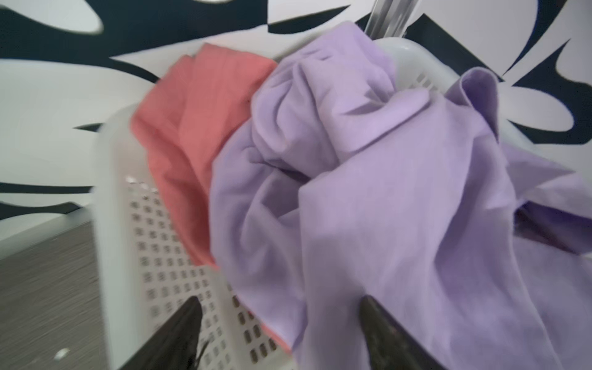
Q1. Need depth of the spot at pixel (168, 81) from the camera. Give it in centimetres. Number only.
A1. 15.9

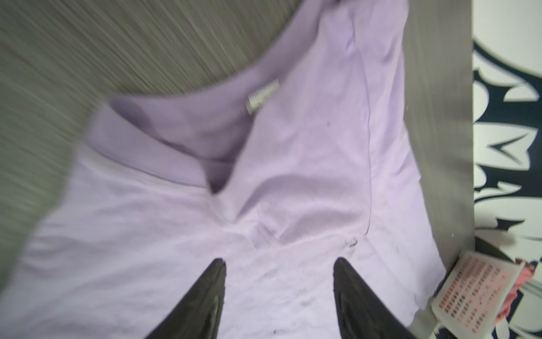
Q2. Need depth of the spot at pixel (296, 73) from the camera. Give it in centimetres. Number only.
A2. 15.0

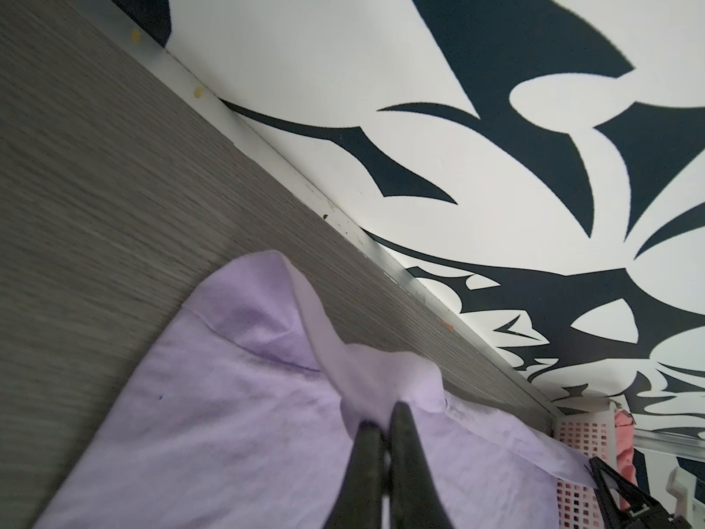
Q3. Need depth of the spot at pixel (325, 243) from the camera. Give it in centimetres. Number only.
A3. 23.2

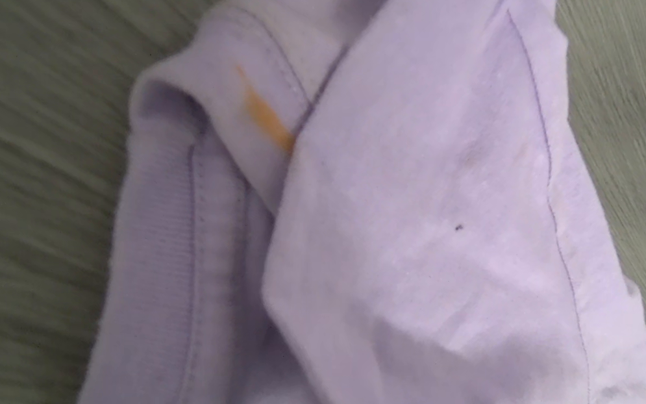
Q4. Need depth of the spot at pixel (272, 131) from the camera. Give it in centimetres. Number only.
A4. 10.0

